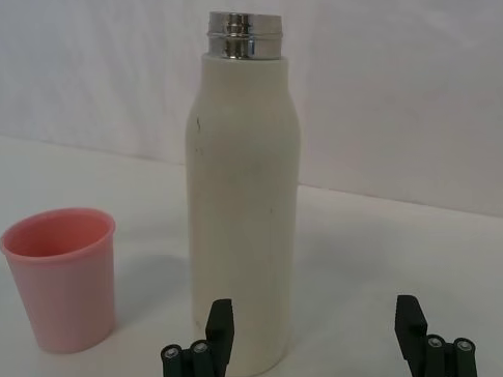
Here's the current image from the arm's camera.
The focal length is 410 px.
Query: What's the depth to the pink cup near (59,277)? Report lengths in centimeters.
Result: 25.0 centimeters
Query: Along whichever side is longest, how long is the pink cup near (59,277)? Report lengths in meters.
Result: 0.100 meters
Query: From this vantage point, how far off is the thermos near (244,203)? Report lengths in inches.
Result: 8.8 inches
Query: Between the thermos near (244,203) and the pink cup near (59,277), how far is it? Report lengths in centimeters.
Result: 12.9 centimeters
